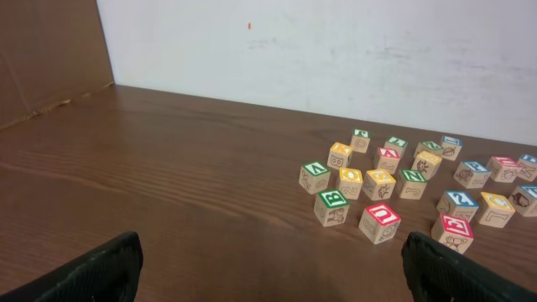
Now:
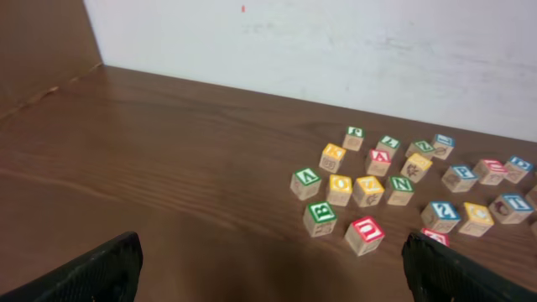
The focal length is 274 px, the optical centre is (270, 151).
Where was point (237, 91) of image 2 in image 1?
[242, 104]
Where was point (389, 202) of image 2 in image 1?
[402, 196]
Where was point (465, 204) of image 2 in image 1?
[482, 193]
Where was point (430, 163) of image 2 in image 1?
[439, 159]
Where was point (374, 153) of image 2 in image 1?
[382, 150]
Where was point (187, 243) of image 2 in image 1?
[192, 231]
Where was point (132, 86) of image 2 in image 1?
[141, 100]
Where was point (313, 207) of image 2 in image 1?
[324, 194]
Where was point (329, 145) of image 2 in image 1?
[336, 143]
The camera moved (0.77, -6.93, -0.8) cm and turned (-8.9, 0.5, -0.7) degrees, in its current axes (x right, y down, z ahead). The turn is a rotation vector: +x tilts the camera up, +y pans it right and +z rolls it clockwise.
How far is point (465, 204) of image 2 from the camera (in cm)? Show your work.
Same point in image 1: (482, 193)
Lens distortion: small
Corrected for the turn = (482, 193) rotated by (8.9, -0.5, 0.7) degrees = (475, 152)
Shift in y = 152 - 204 = -52 px
Pixels from centre = 152 - 151 = 1 px
Depth = (focal length * move down - pixels from centre * move ahead) / shift = (274 * (-6.93) - 1 * (-0.8)) / (-52) = (-1898.82 - (-0.8)) / (-52) = -1898.02 / (-52) = 36.5 cm
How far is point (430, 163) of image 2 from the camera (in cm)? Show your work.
Same point in image 1: (439, 159)
Lens distortion: small
Corrected for the turn = (439, 159) rotated by (8.9, -0.5, 0.7) degrees = (437, 118)
Shift in y = 118 - 163 = -45 px
Pixels from centre = 118 - 151 = -33 px
Depth = (focal length * move down - pixels from centre * move ahead) / shift = (274 * (-6.93) - (-33) * (-0.8)) / (-45) = (-1898.82 - 26.4) / (-45) = -1925.22 / (-45) = 42.8 cm
